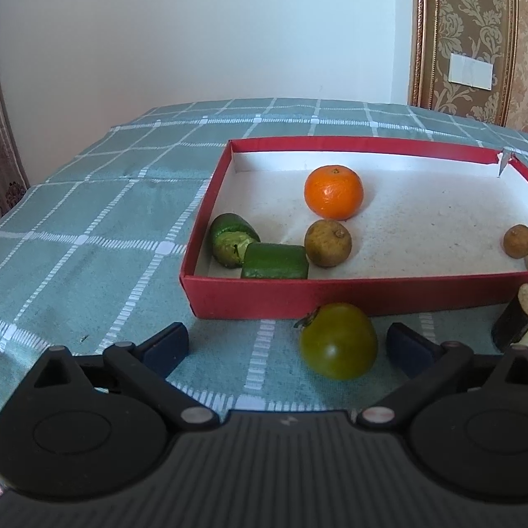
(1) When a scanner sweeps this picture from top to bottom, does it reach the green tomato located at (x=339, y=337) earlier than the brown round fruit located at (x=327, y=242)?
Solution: No
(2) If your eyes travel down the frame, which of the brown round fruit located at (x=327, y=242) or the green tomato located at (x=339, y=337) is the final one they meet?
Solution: The green tomato
